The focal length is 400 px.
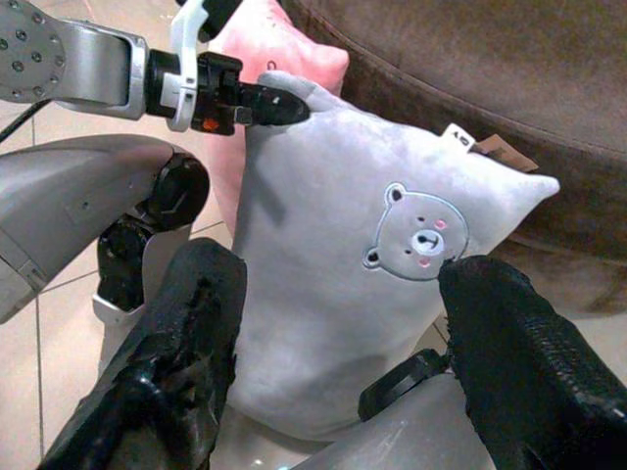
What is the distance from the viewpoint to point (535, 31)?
305mm

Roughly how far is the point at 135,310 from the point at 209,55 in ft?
1.00

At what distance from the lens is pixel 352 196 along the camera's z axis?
12.84 inches

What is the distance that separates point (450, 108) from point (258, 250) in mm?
215

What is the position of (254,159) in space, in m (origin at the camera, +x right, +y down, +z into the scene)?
(-0.053, -0.065, 0.362)

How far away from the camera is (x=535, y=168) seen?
33.7 cm

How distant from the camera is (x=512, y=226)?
31.2 centimetres

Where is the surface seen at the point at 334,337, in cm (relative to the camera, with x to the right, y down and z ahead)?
(2.1, 10.2, 38.2)

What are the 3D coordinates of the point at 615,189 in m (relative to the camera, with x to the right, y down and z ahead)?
(0.250, -0.034, 0.326)

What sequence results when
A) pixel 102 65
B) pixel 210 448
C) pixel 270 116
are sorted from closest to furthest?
pixel 210 448
pixel 102 65
pixel 270 116

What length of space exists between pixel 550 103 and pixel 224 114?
248mm

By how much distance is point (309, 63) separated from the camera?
0.37 m

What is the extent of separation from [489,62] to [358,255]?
0.19 metres

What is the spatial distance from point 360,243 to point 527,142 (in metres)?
0.16

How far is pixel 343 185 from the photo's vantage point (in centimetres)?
32.7

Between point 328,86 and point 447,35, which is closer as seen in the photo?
point 447,35

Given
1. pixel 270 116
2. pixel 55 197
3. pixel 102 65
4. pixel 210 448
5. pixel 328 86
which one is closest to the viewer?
pixel 210 448

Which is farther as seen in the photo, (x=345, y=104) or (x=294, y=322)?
(x=294, y=322)

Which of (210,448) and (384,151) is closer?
(210,448)

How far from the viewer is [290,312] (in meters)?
0.39

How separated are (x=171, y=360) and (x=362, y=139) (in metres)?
0.28

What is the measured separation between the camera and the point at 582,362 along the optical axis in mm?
60

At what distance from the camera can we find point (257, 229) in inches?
14.86
